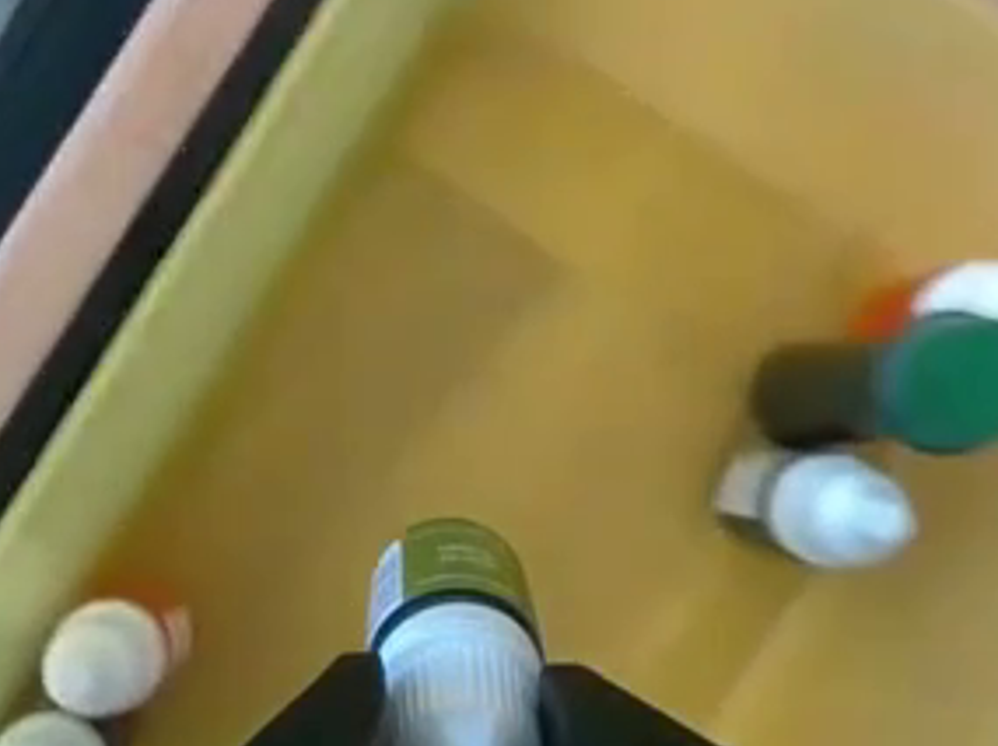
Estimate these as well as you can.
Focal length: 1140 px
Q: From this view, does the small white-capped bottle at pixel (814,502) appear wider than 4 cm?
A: No.
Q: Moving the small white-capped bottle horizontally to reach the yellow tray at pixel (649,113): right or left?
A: Left.
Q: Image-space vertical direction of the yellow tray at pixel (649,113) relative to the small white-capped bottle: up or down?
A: Up.
